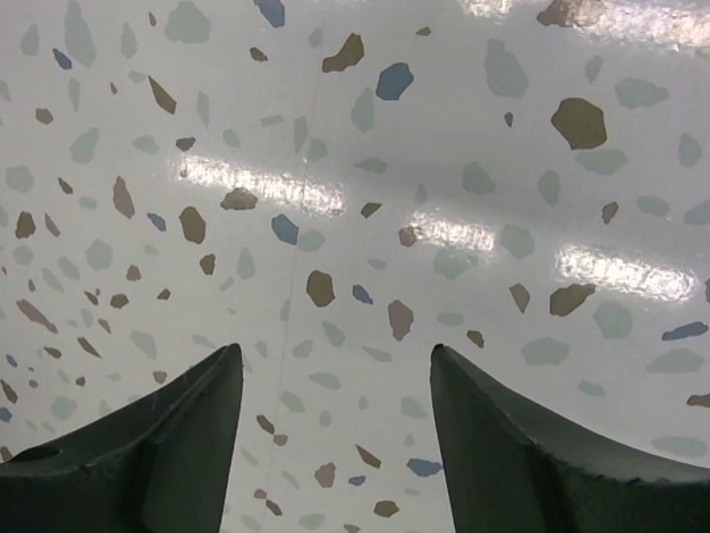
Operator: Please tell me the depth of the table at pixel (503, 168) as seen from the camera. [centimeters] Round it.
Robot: The camera is 21cm from the table at pixel (503, 168).
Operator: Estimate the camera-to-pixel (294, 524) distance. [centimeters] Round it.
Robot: I'd say 32cm.
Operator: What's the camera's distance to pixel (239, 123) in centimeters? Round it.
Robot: Approximately 23cm.
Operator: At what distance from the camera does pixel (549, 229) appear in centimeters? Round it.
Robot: I'd estimate 21cm.
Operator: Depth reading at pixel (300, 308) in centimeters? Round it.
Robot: About 26cm.
